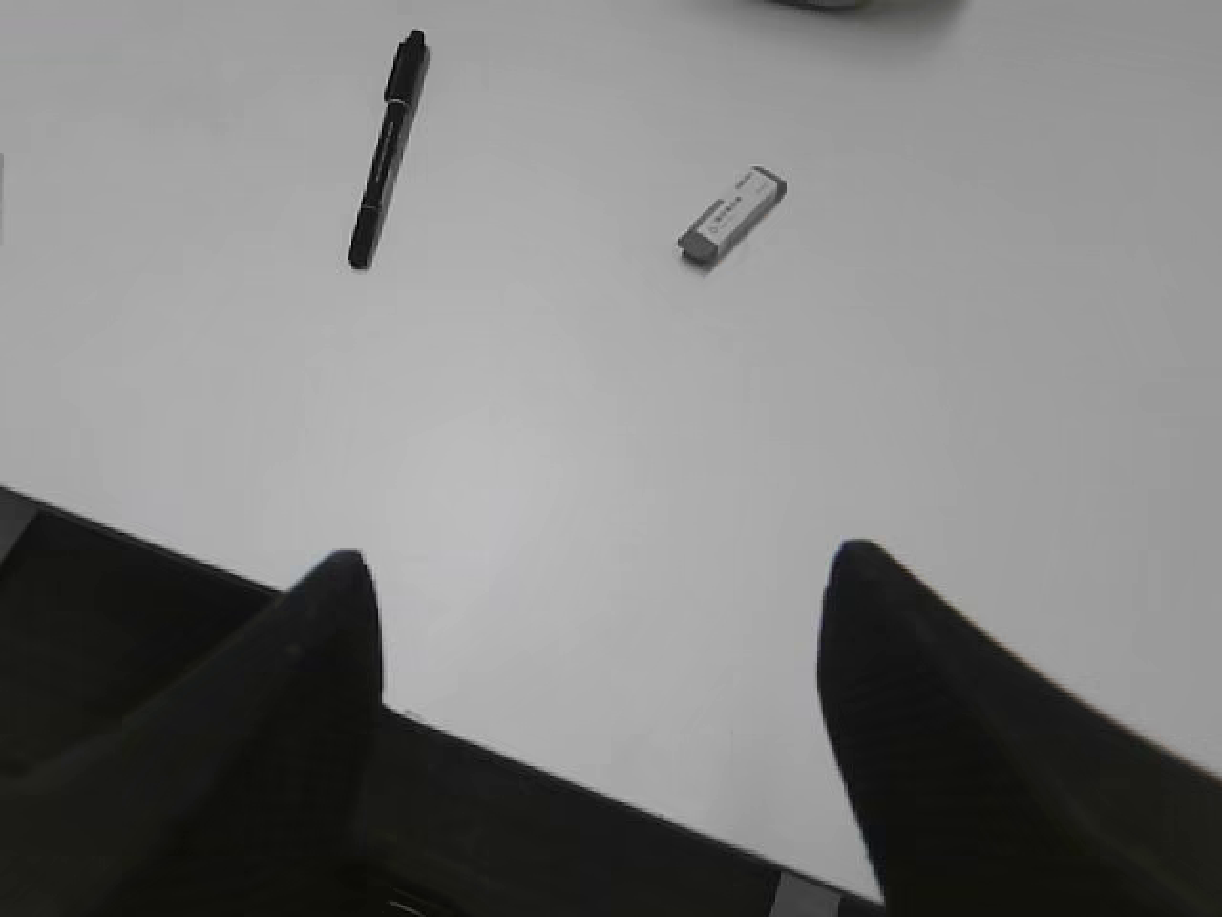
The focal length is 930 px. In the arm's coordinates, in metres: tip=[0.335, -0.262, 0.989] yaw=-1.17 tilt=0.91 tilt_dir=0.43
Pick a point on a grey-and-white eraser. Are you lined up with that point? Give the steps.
Grey-and-white eraser: at (757, 191)
Where the gripper would land if lowered vertically: (620, 799)
Gap right in the image ~ 0.065 m
Gap up in the image ~ 0.245 m
Image right, in the arm's axes = (cos(yaw), sin(yaw)) = (cos(-1.17), sin(-1.17)) = (0.390, -0.921)
Image up, in the arm's axes = (-sin(yaw), cos(yaw)) = (0.921, 0.390)
Move = gap right * image right + gap up * image up = 0.065 * (0.390, -0.921) + 0.245 * (0.921, 0.390) = (0.251, 0.036) m
Target = tip + move = (0.335, -0.262) + (0.251, 0.036) = (0.586, -0.226) m
Distance to move = sqrt(0.251**2 + 0.036**2) = 0.254 m
Lined up (within 0.02 m)? 0.254 >= 0.02, so no
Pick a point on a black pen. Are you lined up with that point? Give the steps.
Black pen: at (409, 67)
Where the gripper would land if lowered vertically: (620, 799)
Gap right in the image ~ -0.093 m
Gap up in the image ~ 0.324 m
Image right, in the arm's axes = (cos(yaw), sin(yaw)) = (cos(-1.17), sin(-1.17)) = (0.390, -0.921)
Image up, in the arm's axes = (-sin(yaw), cos(yaw)) = (0.921, 0.390)
Move = gap right * image right + gap up * image up = -0.093 * (0.390, -0.921) + 0.324 * (0.921, 0.390) = (0.262, 0.212) m
Target = tip + move = (0.335, -0.262) + (0.262, 0.212) = (0.597, -0.050) m
Distance to move = sqrt(0.262**2 + 0.212**2) = 0.337 m
Lined up (within 0.02 m)? 0.337 >= 0.02, so no
